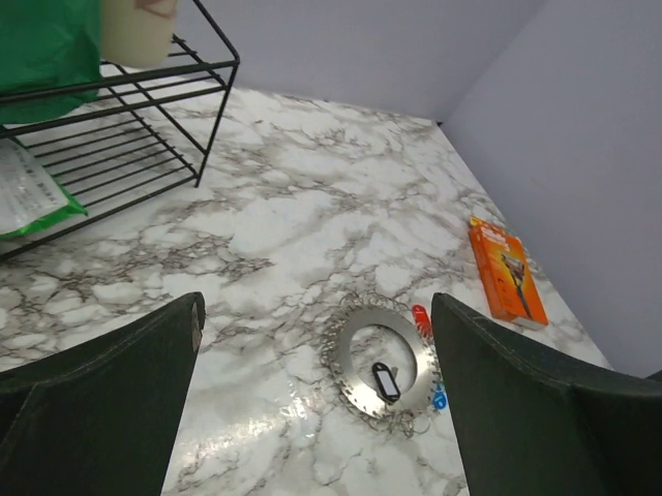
- Who's closer to the camera, the spot at pixel x=134, y=39 or the spot at pixel x=324, y=351?
- the spot at pixel x=134, y=39
- Which sits further from the lens, the spot at pixel x=392, y=396 or the spot at pixel x=509, y=445?
- the spot at pixel x=392, y=396
- Which has the larger depth value, the spot at pixel x=77, y=315 or the spot at pixel x=613, y=310?
- the spot at pixel x=613, y=310
- dist the spot at pixel x=77, y=315 to the spot at pixel x=613, y=310? Measure in inches. Write numbers in words.
- thirty-two inches
- Let me know the depth of the spot at pixel x=628, y=155. Measure in inches. Write numbers in words.
- twenty-seven inches
